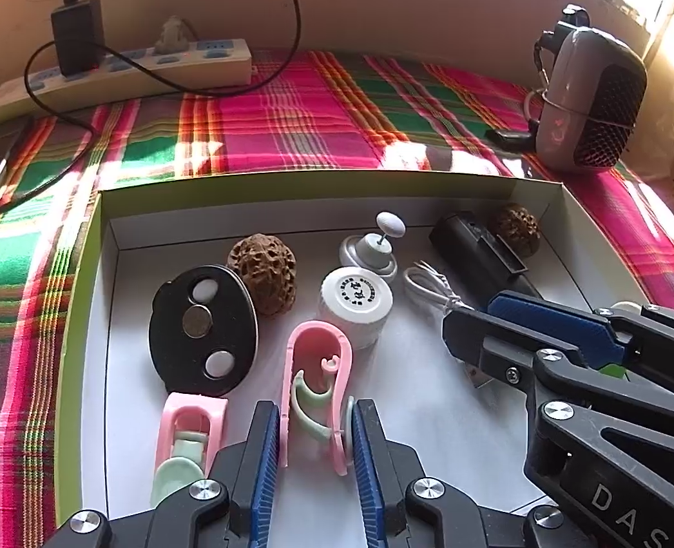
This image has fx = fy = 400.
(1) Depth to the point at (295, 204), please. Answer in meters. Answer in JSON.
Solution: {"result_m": 0.172}
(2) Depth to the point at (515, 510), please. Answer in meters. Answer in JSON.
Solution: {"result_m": 0.114}
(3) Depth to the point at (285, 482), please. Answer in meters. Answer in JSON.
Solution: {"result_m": 0.111}
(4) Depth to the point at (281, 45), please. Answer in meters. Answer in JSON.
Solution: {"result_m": 0.397}
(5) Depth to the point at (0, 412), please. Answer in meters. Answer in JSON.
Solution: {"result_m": 0.104}
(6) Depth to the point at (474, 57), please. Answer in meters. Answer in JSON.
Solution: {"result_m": 0.458}
